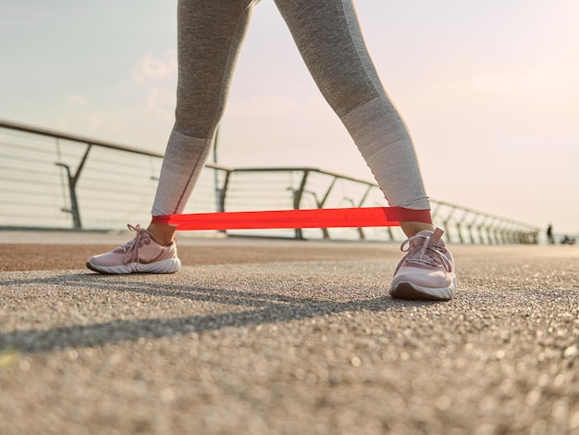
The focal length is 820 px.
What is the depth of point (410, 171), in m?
1.81
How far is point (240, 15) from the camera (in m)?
2.03
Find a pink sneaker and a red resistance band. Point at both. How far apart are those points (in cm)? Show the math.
Pink sneaker: pixel (138, 256), depth ≈ 219.3 cm
Red resistance band: pixel (297, 218), depth ≈ 202.2 cm
Offset in the image plane ≈ 43.7 cm
Depth offset = 219.3 - 202.2 = 17.1 cm
Total distance = √(offset in the image plane² + depth offset²) = √(43.7² + 17.1²) = 46.9 cm
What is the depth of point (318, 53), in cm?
179.7
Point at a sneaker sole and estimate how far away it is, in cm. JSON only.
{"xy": [139, 267], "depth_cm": 218.8}
